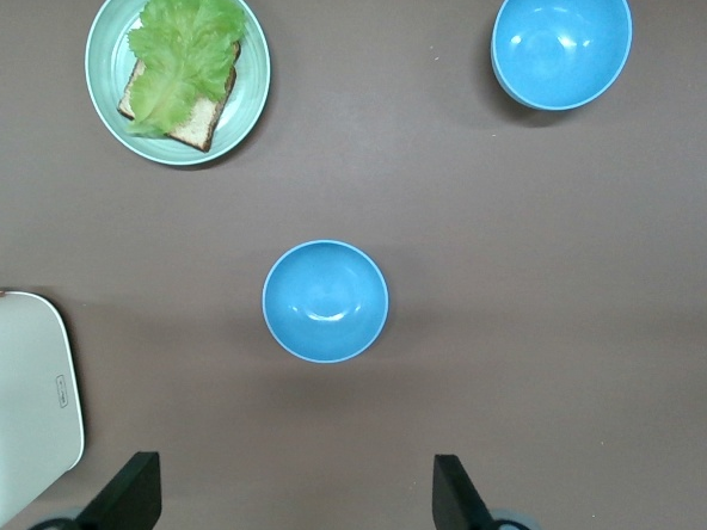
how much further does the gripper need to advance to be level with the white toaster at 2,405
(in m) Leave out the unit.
0.275
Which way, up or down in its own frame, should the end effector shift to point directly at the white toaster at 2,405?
down
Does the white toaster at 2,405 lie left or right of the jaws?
left
